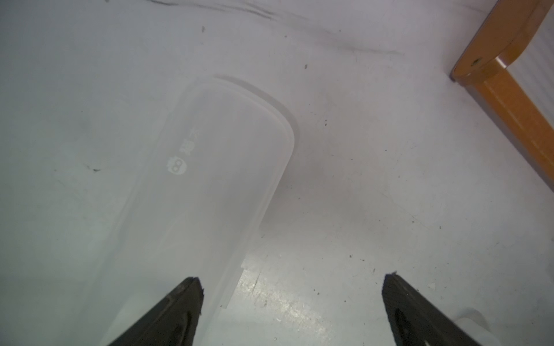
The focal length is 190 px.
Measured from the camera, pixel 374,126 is 0.15 meters away.
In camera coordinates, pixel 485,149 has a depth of 0.17 meters.
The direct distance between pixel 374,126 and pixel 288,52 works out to 0.08 meters.
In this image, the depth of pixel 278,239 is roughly 0.14 meters.
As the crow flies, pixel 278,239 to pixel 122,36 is 0.16 meters.
